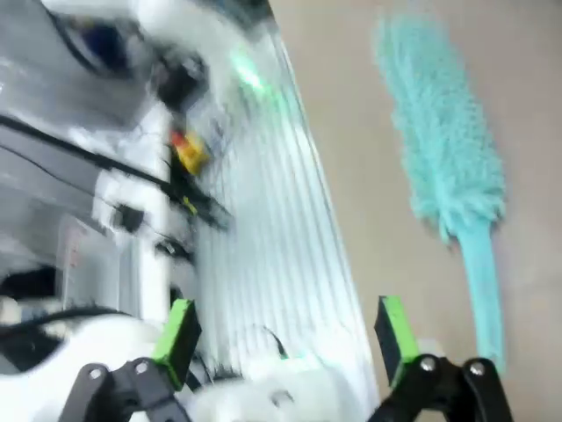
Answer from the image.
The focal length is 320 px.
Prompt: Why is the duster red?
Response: It isn't; it's turquoise

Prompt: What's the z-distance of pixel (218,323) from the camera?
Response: 72.8 cm

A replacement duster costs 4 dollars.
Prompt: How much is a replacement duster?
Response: 4 dollars

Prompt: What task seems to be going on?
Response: The gripper seems to be reaching to pick up a duster.

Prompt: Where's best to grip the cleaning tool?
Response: By its smooth handle

